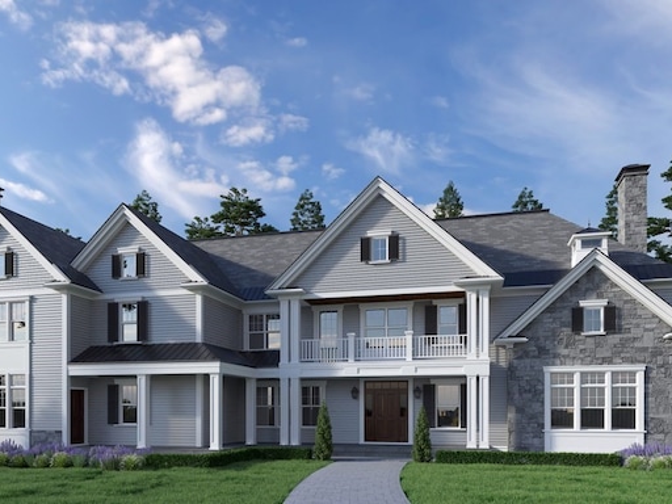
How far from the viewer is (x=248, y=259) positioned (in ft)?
97.8

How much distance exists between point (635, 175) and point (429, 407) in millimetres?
11781

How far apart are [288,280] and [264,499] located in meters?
11.9

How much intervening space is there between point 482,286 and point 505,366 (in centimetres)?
338

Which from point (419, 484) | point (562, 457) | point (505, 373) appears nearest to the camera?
point (419, 484)

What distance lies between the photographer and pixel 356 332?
25.8 metres

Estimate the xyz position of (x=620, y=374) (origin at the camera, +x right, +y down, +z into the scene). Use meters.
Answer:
(9.23, 3.99, 21.70)

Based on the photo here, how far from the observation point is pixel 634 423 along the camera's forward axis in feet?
70.0

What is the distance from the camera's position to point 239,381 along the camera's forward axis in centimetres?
2745

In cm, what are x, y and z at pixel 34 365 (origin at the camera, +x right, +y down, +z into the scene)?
(-1147, 432, 2471)

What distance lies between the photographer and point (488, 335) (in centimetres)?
2310

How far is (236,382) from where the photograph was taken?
27241mm

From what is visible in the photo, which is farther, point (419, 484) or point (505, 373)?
point (505, 373)

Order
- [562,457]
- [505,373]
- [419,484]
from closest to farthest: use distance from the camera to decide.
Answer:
1. [419,484]
2. [562,457]
3. [505,373]

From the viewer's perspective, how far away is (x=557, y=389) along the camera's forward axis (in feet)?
72.3

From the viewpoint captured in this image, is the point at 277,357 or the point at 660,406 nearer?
the point at 660,406

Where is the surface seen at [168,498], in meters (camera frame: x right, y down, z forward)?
(-3.50, 5.14, 13.64)

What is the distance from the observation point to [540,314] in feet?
72.9

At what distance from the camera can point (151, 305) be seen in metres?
25.3

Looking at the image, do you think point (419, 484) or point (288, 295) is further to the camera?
point (288, 295)

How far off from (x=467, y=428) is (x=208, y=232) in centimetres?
3645

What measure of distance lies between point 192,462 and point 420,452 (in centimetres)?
710

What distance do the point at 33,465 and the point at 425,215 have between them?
15.3 meters
